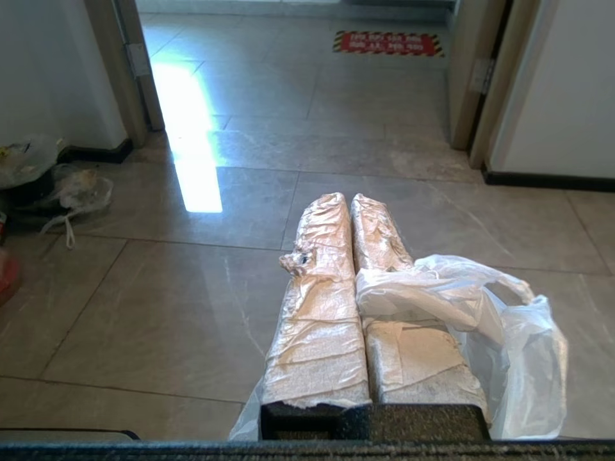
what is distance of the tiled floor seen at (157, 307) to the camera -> Its depth is about 0.95m.
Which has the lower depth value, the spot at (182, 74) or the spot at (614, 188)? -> the spot at (614, 188)
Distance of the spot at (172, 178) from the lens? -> It's roughly 1.35m from the lens.
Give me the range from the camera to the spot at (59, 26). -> Depth: 1.15m.
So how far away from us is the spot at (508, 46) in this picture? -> The camera is 1.15m from the spot at (508, 46).
